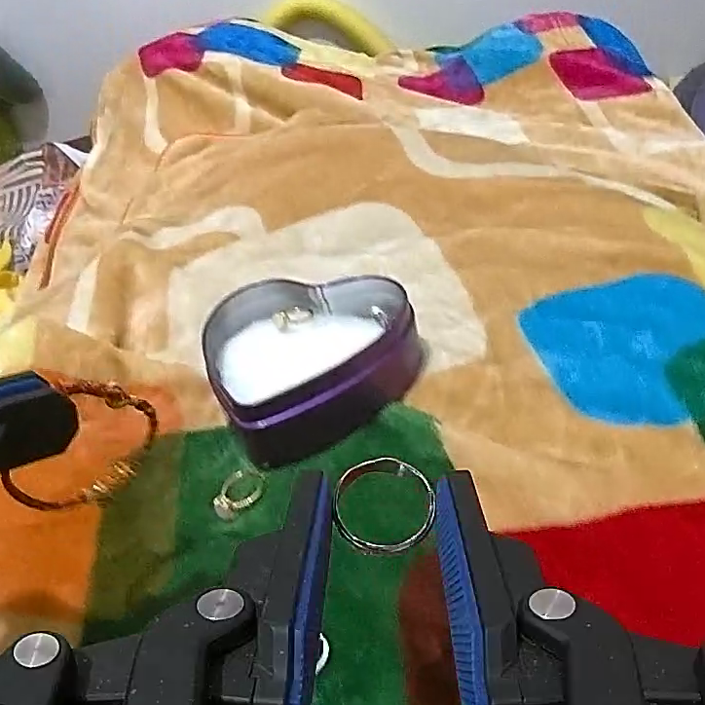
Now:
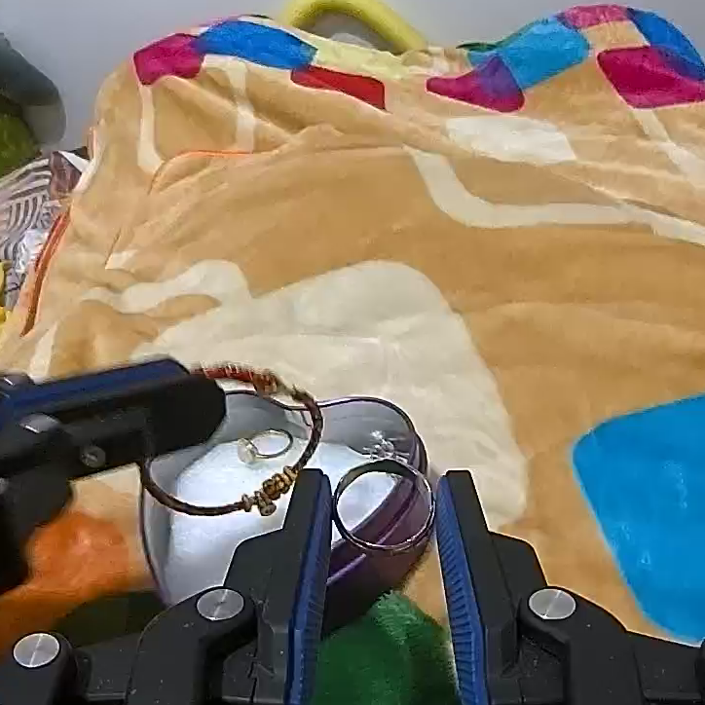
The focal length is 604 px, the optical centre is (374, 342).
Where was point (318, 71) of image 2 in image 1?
[303, 68]
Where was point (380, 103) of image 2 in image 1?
[359, 95]
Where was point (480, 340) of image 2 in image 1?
[447, 251]
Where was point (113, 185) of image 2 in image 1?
[122, 163]
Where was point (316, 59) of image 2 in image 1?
[301, 58]
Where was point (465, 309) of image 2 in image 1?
[435, 233]
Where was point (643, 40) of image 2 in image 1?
[590, 42]
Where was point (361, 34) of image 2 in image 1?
[335, 39]
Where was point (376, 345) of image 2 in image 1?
[368, 258]
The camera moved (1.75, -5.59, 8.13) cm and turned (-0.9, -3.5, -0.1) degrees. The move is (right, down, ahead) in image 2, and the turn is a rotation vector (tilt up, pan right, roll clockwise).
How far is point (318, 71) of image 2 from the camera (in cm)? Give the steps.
In image 1: (303, 68)
Lens distortion: too large to triangulate
Depth ≈ 63.5 cm
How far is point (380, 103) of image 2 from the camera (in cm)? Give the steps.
In image 1: (359, 95)
Lens distortion: too large to triangulate
Depth ≈ 61.4 cm
